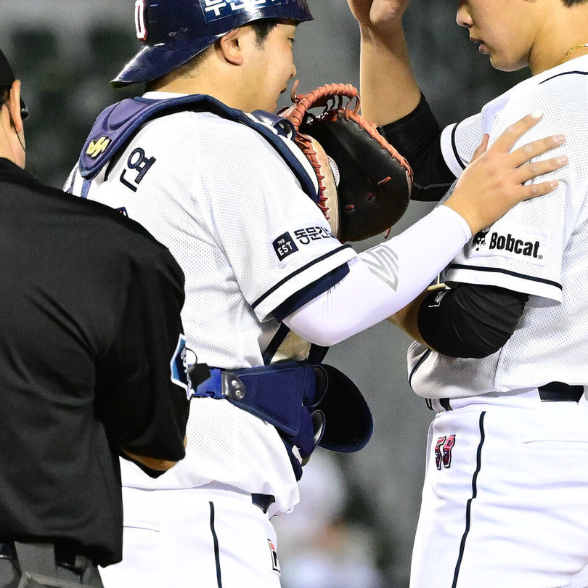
the chest protector span: 1.7 ft
direct distance the navy catcher's helmet located at x=207, y=3–the chest protector located at x=269, y=385: 1.7 ft
